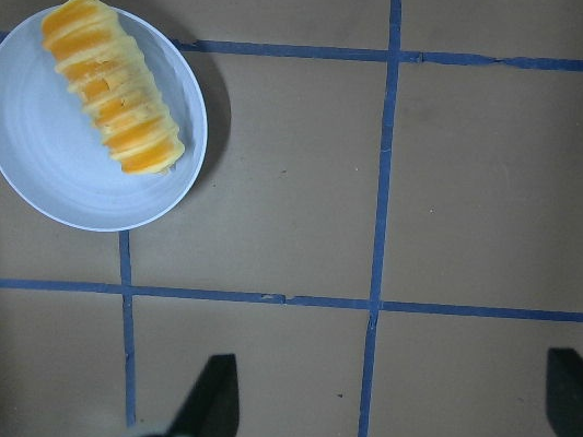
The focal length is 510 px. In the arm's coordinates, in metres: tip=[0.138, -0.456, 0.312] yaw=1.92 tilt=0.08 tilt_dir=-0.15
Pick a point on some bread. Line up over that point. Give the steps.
Bread: at (113, 87)
Where the gripper would land: (377, 186)
Offset right in the picture ≈ -0.214 m
Offset up in the picture ≈ 0.094 m
Picture right, in the arm's axes = (cos(yaw), sin(yaw)) = (cos(1.92), sin(1.92)) = (-0.342, 0.940)
Picture up, in the arm's axes = (-sin(yaw), cos(yaw)) = (-0.940, -0.342)
Move = offset right × picture right + offset up × picture up = -0.214 × (-0.342, 0.940) + 0.094 × (-0.940, -0.342) = (-0.015, -0.233) m
New position = tip + move = (0.138, -0.456) + (-0.015, -0.233) = (0.123, -0.689) m
Distance to move = √((-0.015)² + (-0.233)²) = 0.233 m
Lined up to begin with (within 0.02 m)? 0.233 ≥ 0.02, so no
